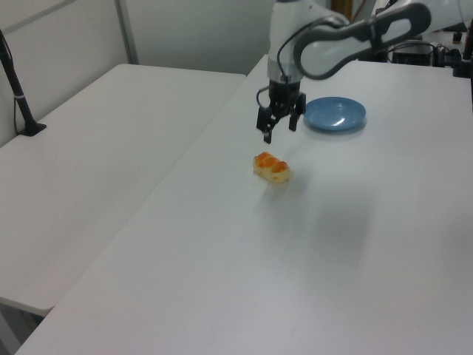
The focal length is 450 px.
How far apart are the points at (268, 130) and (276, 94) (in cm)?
9.5
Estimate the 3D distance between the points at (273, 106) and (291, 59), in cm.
13.0
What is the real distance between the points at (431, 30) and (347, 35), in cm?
15.8
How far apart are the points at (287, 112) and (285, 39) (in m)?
0.206
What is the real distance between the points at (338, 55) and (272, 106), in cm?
25.2
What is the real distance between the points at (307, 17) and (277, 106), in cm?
22.1
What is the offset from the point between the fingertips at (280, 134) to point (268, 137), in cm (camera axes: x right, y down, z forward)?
-3.4, 0.9, -4.1
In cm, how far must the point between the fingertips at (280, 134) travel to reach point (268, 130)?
6.9
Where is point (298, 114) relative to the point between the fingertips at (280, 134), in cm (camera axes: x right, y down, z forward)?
4.4, -5.2, -1.4
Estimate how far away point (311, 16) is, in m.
0.954
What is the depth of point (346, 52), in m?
0.874
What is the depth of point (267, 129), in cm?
110.5
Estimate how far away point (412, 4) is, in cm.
81.7
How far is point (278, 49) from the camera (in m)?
0.999
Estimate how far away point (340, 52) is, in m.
0.875
